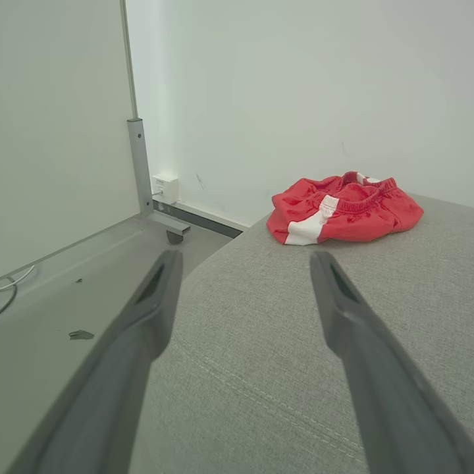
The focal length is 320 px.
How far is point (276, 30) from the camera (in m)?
0.736
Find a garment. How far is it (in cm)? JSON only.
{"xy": [344, 208], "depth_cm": 38.0}
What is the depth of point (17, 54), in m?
0.649
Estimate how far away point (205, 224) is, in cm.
111.7
